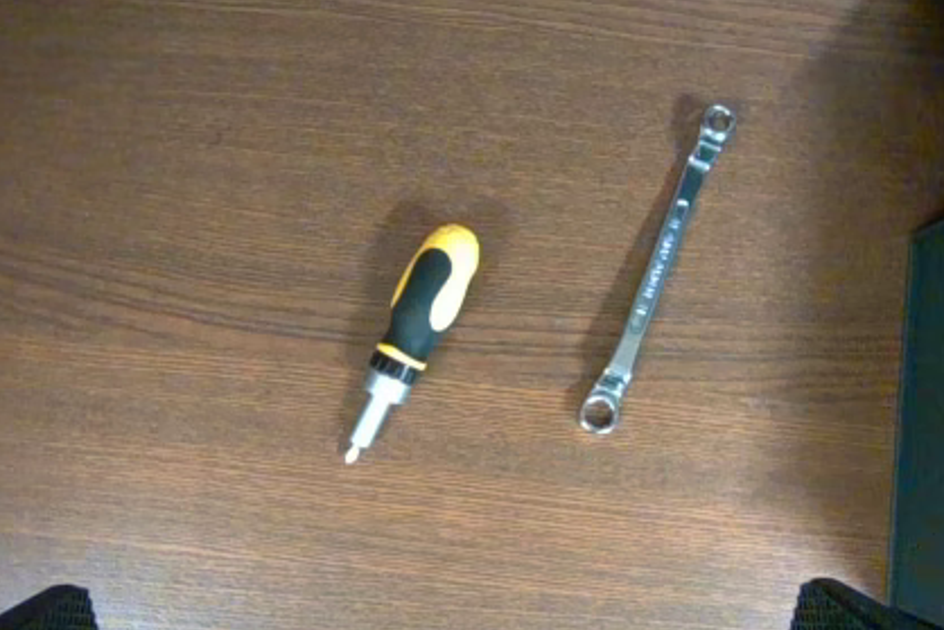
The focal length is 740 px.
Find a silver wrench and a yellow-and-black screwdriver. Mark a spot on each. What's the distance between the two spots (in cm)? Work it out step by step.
Silver wrench: pixel (599, 414), depth: about 35.0 cm
Yellow-and-black screwdriver: pixel (439, 272), depth: about 32.5 cm
Gap across the image: about 10.0 cm
Depth gap = 35.0 - 32.5 = 2.5 cm
Distance = sqrt(gap across the image^2 + depth gap^2) = sqrt(10.0^2 + 2.5^2) = 10.3 cm
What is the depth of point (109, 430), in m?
0.355
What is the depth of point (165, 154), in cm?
36.4
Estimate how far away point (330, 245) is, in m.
0.358
